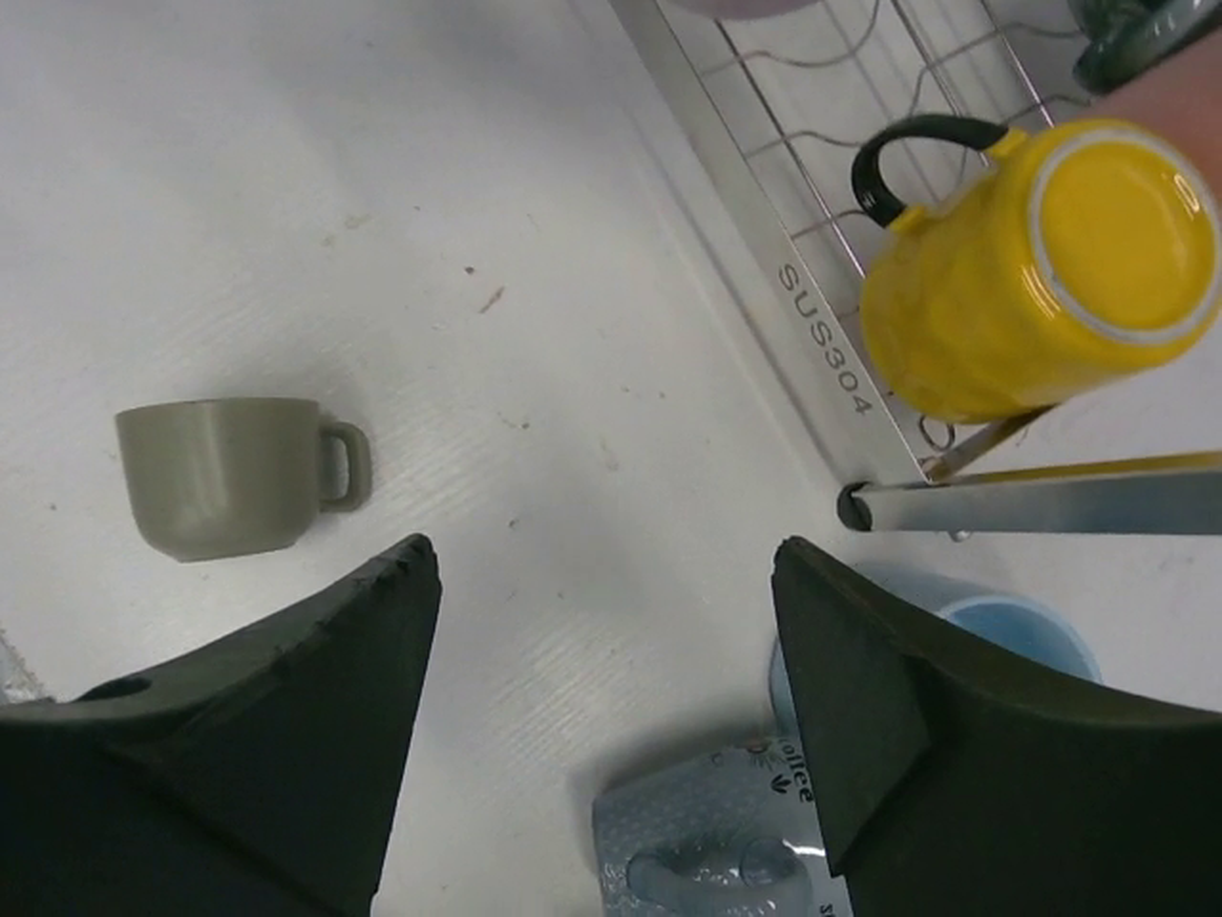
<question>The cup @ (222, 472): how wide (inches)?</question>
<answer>2.1 in</answer>
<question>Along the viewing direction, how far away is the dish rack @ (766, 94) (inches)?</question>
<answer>The depth is 14.0 in.</answer>
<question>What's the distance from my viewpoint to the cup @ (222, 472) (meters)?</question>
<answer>I'd say 0.246 m.</answer>
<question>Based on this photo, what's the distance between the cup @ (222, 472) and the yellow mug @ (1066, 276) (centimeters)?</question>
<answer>27.3 cm</answer>
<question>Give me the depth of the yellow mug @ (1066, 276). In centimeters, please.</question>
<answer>The yellow mug @ (1066, 276) sits about 21.9 cm away.</answer>
